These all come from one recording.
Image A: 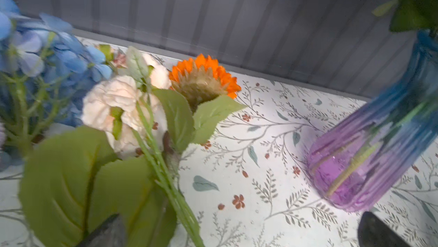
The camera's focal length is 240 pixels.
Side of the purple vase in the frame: right.
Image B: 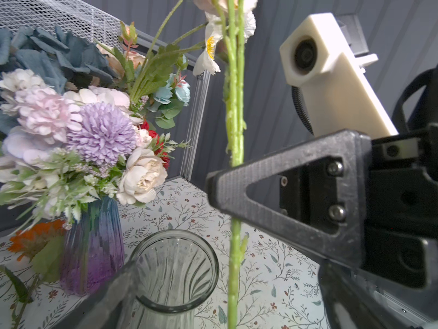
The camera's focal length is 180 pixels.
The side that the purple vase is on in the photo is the left.
